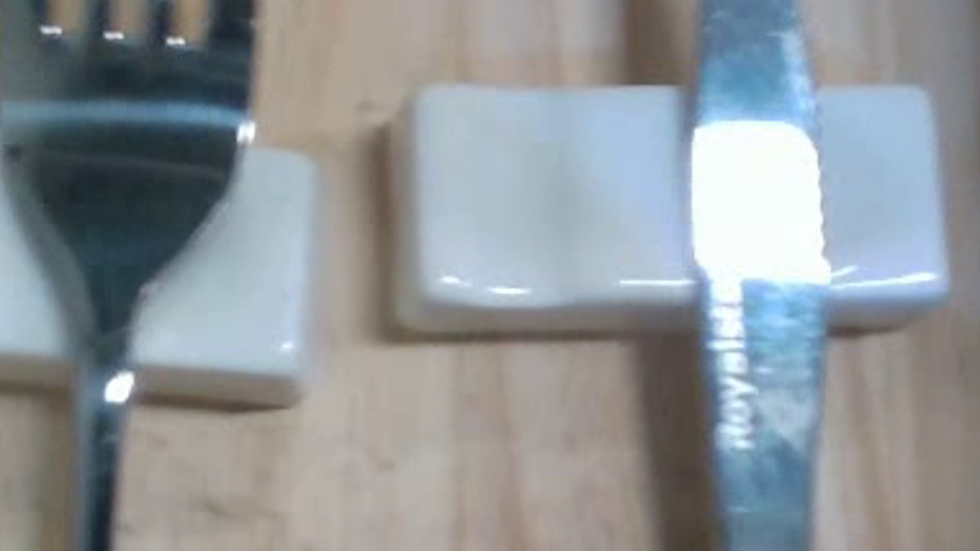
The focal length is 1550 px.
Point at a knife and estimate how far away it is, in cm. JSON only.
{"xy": [754, 168], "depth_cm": 21.8}
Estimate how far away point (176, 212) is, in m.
0.201
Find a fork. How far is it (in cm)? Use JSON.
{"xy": [127, 130], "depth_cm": 20.0}
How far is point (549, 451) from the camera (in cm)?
22.4
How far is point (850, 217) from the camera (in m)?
0.219
